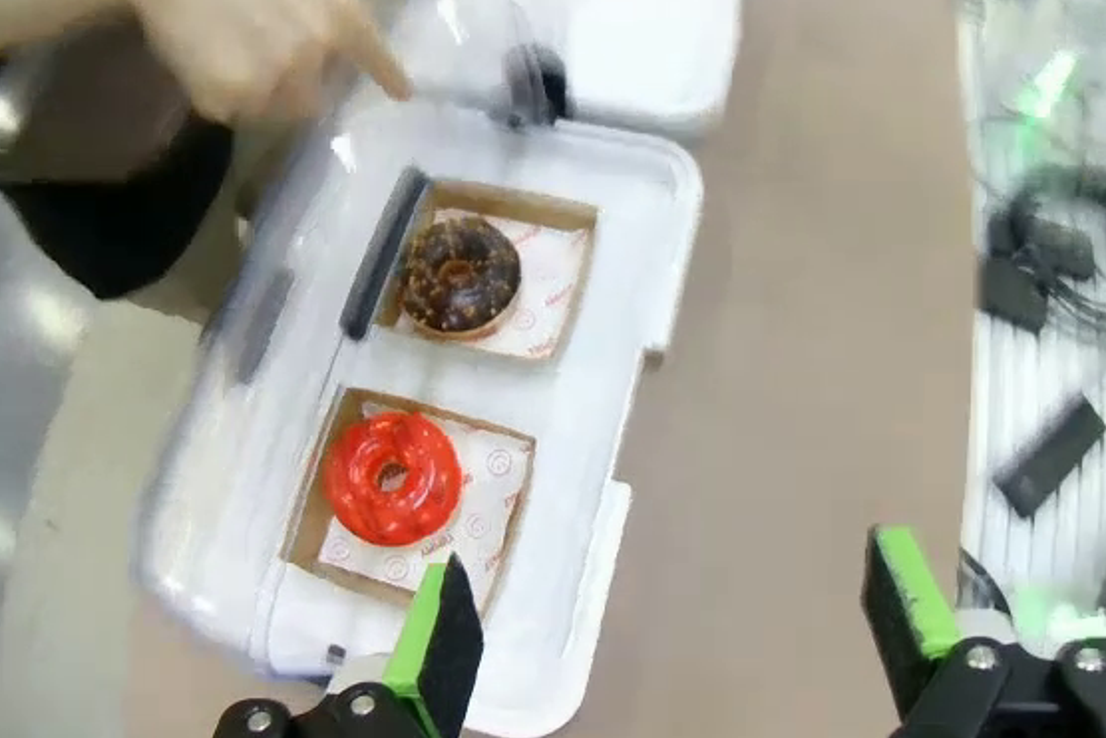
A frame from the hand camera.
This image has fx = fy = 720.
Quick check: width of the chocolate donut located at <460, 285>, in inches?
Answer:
3.4 inches
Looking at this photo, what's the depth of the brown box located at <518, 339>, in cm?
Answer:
51.9 centimetres
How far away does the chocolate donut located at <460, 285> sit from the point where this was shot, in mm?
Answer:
511 millimetres
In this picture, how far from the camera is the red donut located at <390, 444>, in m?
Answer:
0.462 metres
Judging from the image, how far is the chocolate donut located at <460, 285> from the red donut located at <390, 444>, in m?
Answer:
0.126 metres
